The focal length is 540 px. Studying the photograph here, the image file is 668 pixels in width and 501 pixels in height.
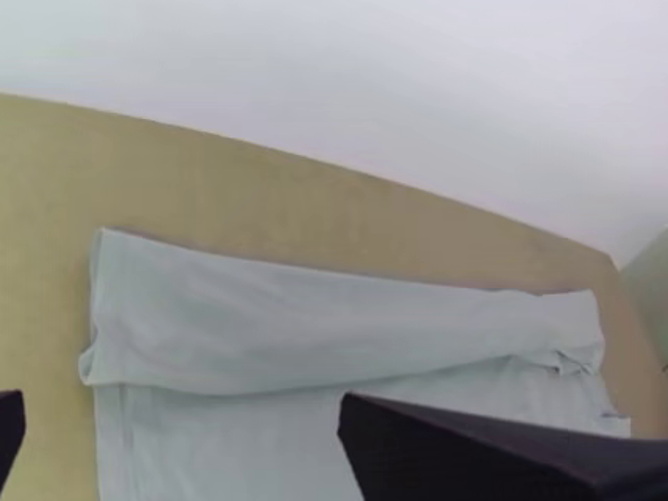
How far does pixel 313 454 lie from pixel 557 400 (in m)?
0.349

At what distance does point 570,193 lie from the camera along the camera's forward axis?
829 millimetres

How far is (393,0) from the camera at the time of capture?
0.475m

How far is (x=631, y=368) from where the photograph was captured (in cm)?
76.0

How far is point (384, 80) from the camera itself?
550 millimetres

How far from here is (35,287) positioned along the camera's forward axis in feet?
1.043

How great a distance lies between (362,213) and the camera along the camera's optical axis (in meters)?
0.571

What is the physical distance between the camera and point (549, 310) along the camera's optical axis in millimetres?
647

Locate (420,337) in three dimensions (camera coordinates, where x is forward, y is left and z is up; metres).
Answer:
(0.489, -0.081, -0.077)

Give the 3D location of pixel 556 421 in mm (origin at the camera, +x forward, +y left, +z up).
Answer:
(547, -258, -181)

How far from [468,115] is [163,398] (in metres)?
0.479

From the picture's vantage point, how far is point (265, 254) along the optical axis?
0.457 metres

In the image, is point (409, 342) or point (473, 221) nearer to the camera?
point (409, 342)

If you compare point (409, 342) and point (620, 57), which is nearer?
point (409, 342)

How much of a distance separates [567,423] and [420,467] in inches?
22.25

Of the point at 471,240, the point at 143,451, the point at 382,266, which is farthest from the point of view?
the point at 471,240

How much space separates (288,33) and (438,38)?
161mm

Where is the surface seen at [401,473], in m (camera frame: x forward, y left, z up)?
(0.087, -0.013, -0.037)

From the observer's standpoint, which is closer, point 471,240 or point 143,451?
point 143,451

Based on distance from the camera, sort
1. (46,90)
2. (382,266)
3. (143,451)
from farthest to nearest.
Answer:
(382,266), (46,90), (143,451)

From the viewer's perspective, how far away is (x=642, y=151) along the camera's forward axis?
808mm

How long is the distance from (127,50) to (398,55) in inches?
10.51

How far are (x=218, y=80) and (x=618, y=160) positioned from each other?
672 millimetres
